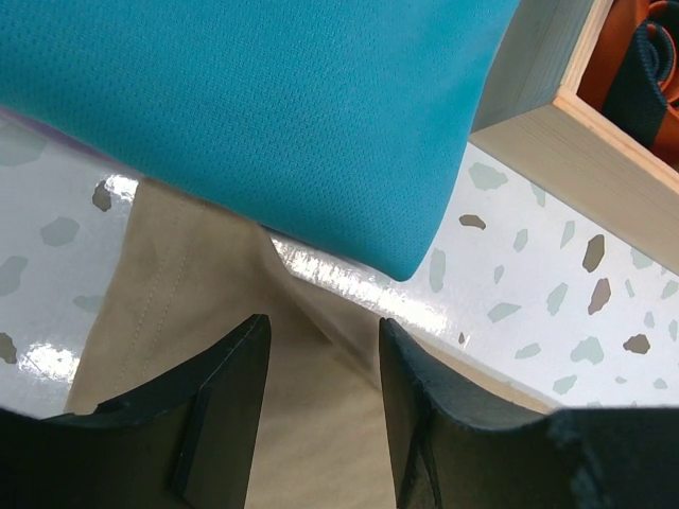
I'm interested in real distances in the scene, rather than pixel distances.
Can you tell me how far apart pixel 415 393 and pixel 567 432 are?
0.162ft

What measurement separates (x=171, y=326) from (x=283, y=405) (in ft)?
0.179

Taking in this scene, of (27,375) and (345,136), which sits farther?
(27,375)

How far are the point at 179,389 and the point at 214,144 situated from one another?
0.178 ft

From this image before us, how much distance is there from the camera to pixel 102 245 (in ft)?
0.476

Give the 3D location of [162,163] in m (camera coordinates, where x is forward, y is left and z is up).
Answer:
(0.095, 0.043, 0.022)

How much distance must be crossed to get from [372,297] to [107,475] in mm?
132

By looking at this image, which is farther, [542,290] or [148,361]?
[542,290]

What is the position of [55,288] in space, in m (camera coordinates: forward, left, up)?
(0.141, 0.101, -0.011)

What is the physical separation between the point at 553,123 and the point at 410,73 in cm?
6.0

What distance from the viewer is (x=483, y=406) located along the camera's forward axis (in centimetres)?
7.2

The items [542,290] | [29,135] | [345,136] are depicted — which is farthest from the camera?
[542,290]

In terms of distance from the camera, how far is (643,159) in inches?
5.78

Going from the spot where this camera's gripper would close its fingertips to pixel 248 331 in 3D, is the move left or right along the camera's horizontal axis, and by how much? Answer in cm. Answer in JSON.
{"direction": "left", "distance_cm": 2.1}

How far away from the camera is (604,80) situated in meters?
0.140

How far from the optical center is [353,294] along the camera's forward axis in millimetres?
174

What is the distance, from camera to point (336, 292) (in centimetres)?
17.2

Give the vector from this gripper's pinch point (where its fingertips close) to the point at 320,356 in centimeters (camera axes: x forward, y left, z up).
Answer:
(2.3, 0.2, -1.6)

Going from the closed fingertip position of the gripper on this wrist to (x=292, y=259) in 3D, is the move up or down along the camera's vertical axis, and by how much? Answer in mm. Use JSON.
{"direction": "up", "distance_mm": 24}

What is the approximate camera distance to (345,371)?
0.572 ft

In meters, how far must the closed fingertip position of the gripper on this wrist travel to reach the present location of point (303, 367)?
0.031

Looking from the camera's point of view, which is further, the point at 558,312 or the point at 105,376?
the point at 558,312

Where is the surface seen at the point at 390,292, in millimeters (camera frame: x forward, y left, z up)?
(179, -19, -15)

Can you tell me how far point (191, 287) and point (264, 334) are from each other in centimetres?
3.8

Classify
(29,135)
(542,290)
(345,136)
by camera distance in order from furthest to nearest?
(542,290) → (29,135) → (345,136)

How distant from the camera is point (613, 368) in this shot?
22.0 cm

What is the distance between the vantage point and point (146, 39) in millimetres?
85
